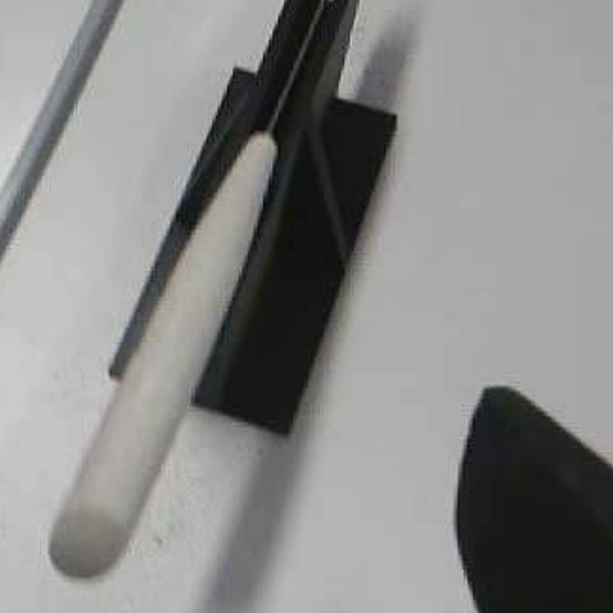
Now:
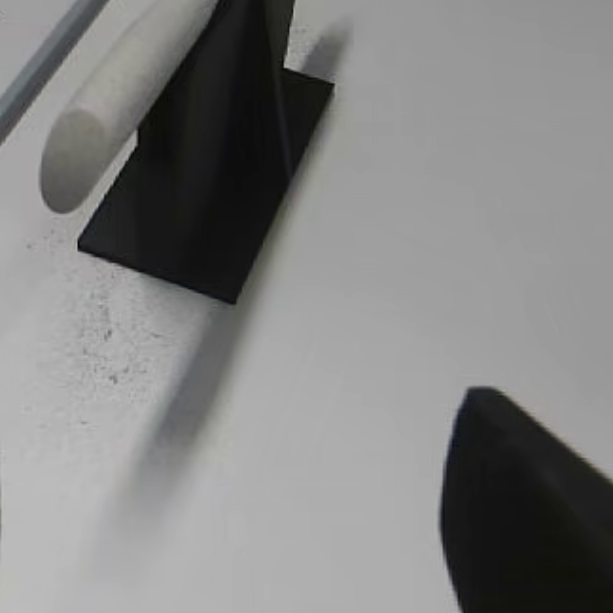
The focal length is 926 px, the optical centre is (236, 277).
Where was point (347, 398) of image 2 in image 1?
[409, 547]
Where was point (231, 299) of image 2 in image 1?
[284, 430]
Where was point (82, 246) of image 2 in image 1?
[115, 374]
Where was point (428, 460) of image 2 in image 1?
out of view
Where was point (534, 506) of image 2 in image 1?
on the gripper
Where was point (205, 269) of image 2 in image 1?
[249, 396]
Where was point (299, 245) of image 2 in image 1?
[352, 349]
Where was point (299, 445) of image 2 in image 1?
[360, 610]
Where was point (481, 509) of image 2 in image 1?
on the gripper
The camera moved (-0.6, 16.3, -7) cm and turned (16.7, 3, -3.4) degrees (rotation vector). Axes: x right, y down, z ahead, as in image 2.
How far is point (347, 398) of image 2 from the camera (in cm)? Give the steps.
Match in image 1: (409, 547)
Lens distortion: small
With the camera's turn undone = (409, 547) rotated by (-16.7, -3, 3.4) degrees = (353, 884)
Parallax in y = 884 − 398 = 486 px
Pixels from centre = 884 − 277 = 607 px
Depth = (focal length × move down − pixels from centre × move ahead) / parallax = (926 × 16.3 − 607 × (-7)) / 486 = (15093.8 − (-4249)) / 486 = 19342.8 / 486 = 39.8 cm
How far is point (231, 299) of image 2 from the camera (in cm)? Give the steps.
Match in image 1: (284, 430)
Lens distortion: small
With the camera's turn undone = (284, 430) rotated by (-16.7, -3, 3.4) degrees = (219, 731)
Parallax in y = 731 − 299 = 432 px
Pixels from centre = 731 − 277 = 454 px
Depth = (focal length × move down − pixels from centre × move ahead) / parallax = (926 × 16.3 − 454 × (-7)) / 432 = (15093.8 − (-3178)) / 432 = 18271.8 / 432 = 42.3 cm
